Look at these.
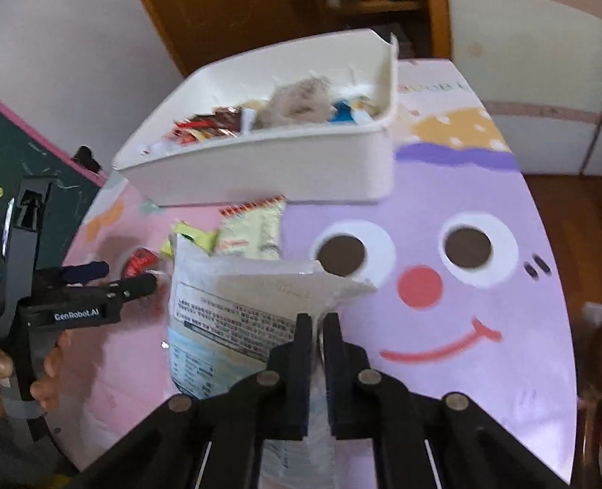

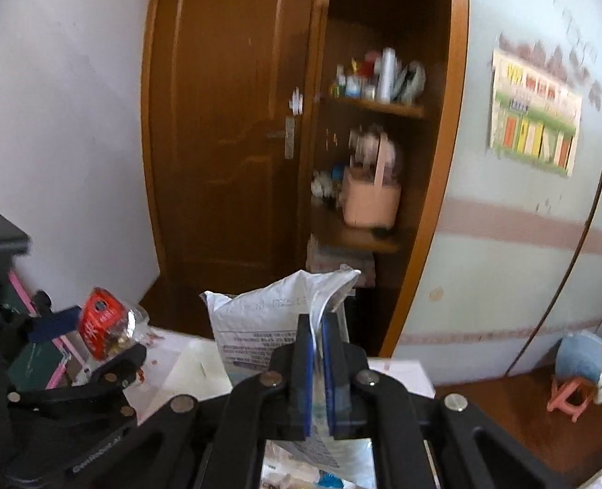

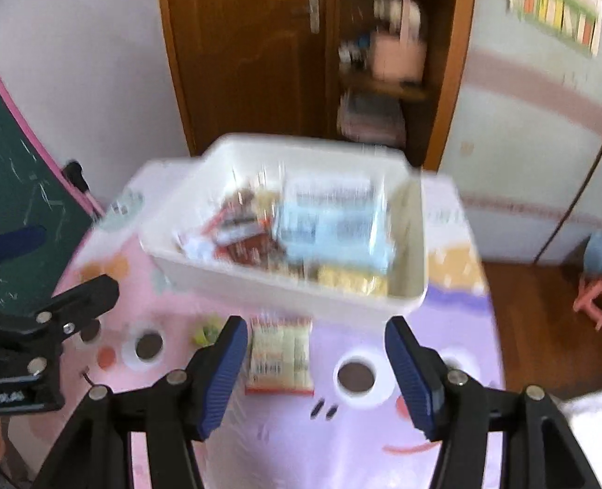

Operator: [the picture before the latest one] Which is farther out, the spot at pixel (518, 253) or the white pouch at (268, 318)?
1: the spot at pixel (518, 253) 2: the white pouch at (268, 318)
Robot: 1
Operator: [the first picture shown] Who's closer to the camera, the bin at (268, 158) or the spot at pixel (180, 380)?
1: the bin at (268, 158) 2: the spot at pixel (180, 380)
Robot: 2
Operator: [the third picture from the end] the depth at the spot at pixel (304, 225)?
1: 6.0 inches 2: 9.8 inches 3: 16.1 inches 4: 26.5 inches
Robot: 2
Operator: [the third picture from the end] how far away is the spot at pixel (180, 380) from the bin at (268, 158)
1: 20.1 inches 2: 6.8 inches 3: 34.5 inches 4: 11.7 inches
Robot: 2
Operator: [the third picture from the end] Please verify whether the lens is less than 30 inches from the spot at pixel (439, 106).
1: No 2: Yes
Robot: 2
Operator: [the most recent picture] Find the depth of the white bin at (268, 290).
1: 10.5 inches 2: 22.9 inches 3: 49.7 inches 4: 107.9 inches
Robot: 1
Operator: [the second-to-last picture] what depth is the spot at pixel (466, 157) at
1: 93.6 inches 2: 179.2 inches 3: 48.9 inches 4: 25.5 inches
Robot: 4
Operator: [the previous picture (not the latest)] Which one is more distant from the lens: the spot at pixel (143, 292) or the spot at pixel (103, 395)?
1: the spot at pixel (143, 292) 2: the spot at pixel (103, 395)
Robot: 1
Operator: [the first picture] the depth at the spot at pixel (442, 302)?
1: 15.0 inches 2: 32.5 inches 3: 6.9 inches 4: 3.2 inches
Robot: 3
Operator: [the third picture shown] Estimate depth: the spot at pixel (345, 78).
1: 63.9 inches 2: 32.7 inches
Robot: 2
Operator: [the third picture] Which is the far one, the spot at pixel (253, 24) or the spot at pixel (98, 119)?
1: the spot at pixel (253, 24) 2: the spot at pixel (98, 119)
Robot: 1
